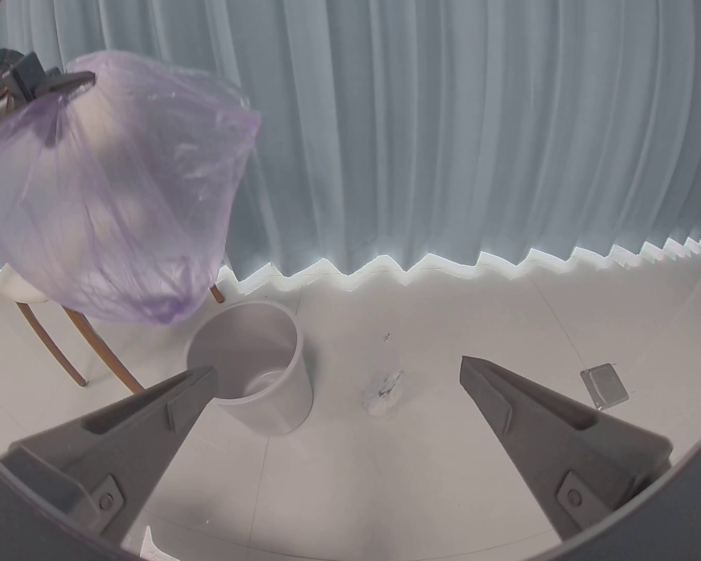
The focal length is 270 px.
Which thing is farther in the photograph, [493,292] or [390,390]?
[493,292]

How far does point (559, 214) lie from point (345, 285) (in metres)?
0.766

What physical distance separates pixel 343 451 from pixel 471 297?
57.5 cm

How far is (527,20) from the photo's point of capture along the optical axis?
1.279 feet

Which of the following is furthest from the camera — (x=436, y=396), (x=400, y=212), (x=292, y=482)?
(x=400, y=212)

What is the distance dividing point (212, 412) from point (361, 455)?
13.86 inches

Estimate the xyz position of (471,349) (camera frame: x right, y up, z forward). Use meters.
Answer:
(0.321, -0.188, 0.679)

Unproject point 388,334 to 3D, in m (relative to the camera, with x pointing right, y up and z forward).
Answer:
(0.105, -0.148, 0.736)

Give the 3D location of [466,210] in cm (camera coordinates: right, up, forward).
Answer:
(35.6, 20.5, 76.3)

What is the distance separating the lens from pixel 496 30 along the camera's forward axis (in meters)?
0.418

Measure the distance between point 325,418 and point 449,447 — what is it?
0.273 meters

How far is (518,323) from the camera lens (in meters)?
0.716

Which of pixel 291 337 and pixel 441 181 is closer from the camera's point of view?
pixel 291 337

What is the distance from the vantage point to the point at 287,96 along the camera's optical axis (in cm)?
56.9

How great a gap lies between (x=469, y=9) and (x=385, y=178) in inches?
18.98

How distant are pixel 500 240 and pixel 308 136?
69.6 centimetres

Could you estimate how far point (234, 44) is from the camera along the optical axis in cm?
44.8

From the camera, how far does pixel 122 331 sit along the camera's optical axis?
0.722 meters

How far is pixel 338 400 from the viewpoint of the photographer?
0.607 m

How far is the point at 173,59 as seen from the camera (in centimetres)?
45.7

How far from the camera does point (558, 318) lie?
708 mm

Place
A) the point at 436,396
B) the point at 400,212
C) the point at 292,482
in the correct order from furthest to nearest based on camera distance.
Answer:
1. the point at 400,212
2. the point at 436,396
3. the point at 292,482

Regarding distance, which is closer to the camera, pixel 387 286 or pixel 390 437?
pixel 390 437
